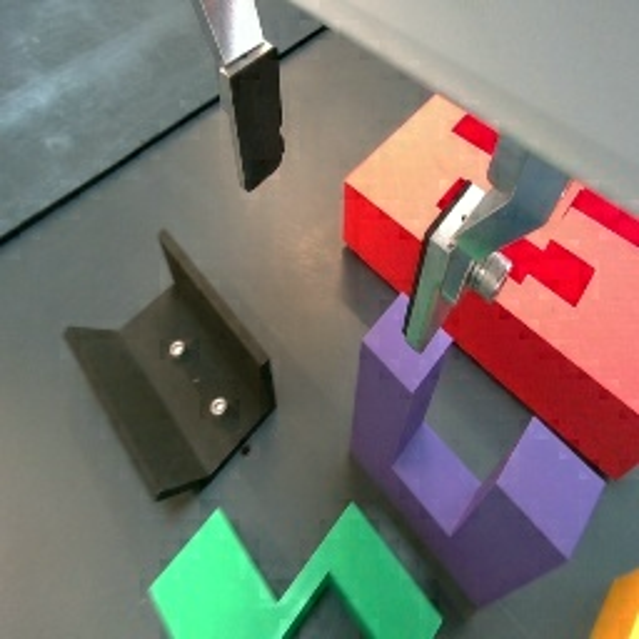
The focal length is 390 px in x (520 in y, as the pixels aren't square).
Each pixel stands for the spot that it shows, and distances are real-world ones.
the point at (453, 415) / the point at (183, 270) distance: 20.1 cm.
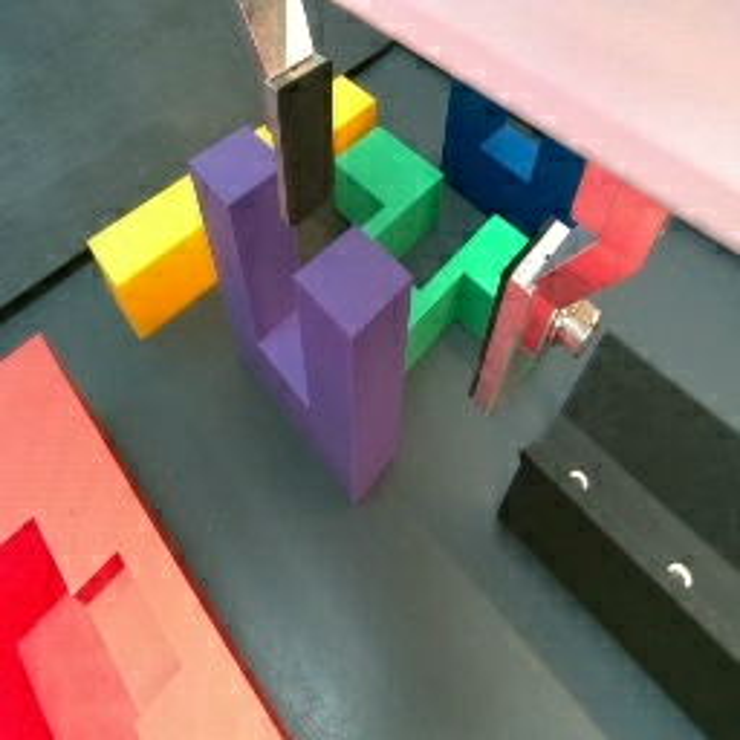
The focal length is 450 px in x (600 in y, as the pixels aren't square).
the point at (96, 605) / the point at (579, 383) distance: 23.0 cm.
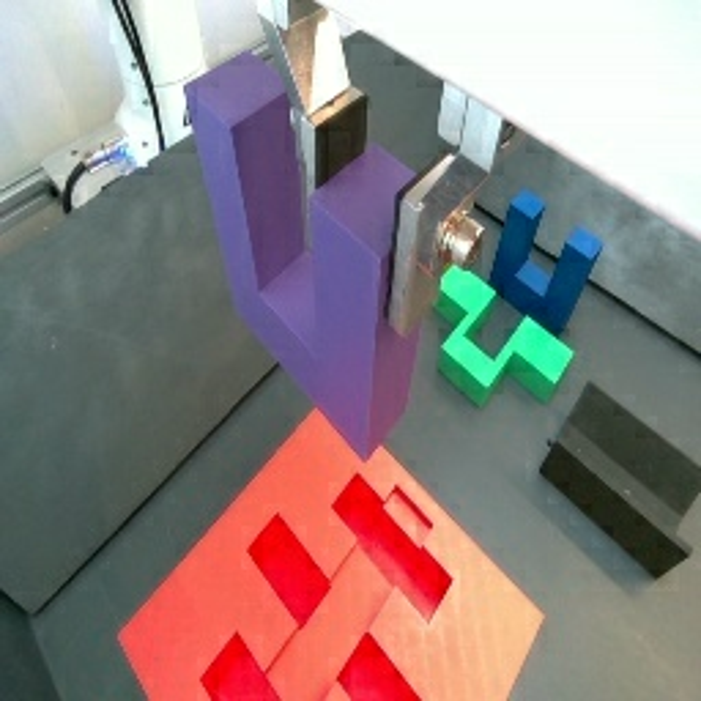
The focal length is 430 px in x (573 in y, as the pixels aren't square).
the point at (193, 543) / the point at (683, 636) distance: 43.9 cm.
